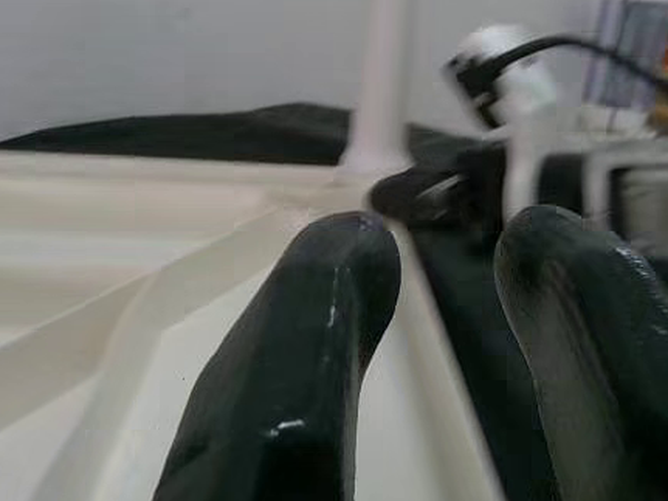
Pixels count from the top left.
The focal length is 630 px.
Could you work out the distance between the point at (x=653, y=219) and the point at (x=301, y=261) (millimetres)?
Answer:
258 millimetres
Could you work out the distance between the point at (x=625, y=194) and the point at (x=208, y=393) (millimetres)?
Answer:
272 millimetres
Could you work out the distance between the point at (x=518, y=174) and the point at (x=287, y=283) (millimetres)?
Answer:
263 millimetres
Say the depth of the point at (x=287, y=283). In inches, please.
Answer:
2.9 inches
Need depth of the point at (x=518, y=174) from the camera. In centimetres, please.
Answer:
31.3 centimetres
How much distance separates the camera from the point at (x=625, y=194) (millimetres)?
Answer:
288 millimetres
